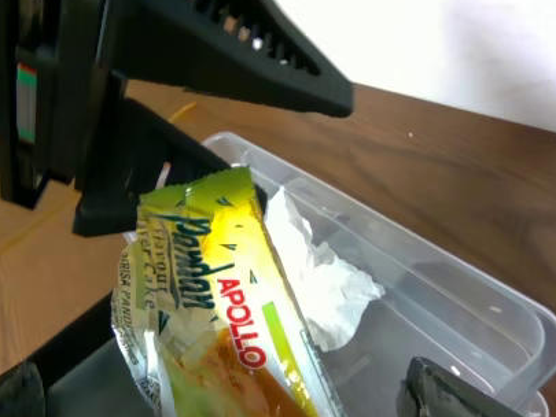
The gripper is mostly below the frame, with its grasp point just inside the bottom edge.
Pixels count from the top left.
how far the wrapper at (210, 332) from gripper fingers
About 3.5 centimetres from the wrapper at (210, 332).
